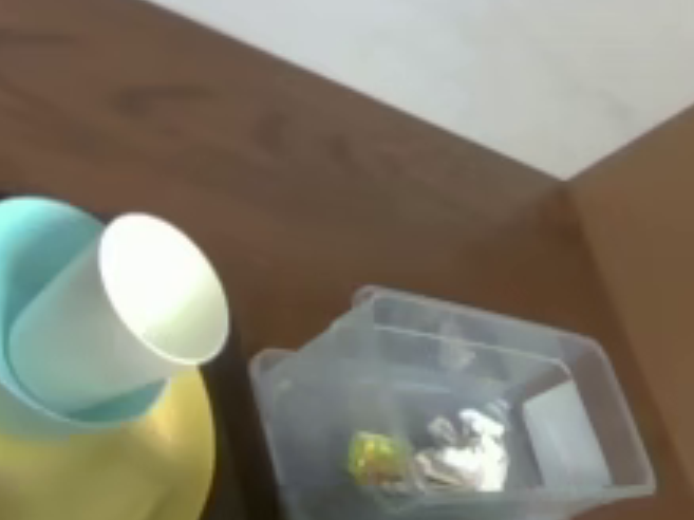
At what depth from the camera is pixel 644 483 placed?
2.516 feet

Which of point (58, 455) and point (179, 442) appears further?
point (179, 442)

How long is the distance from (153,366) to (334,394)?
228mm

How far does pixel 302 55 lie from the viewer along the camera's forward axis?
2.879ft

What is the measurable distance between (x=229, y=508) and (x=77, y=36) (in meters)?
0.321

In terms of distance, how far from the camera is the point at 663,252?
1154 mm

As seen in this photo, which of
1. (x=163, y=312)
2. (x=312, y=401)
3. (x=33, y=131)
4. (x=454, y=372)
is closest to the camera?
(x=163, y=312)

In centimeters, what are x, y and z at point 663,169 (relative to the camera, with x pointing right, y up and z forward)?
(37.3, 10.6, 117.3)

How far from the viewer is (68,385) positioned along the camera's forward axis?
0.495 m

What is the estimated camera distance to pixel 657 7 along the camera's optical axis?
0.969m

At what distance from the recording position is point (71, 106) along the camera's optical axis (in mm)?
654

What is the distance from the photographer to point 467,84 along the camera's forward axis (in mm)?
986

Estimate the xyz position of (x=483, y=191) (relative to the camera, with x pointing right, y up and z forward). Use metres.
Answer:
(0.142, 0.070, 1.055)

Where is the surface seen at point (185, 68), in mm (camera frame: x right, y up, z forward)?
(-113, 138, 761)

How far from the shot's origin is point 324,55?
88.8 centimetres

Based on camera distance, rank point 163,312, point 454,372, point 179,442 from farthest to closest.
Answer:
point 454,372
point 179,442
point 163,312

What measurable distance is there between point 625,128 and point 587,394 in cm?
45.6

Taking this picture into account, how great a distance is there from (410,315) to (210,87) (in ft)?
0.810

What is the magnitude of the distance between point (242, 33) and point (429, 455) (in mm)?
366

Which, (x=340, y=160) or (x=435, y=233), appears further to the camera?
(x=435, y=233)

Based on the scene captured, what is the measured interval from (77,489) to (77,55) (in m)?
0.296

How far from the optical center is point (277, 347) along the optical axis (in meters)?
0.688
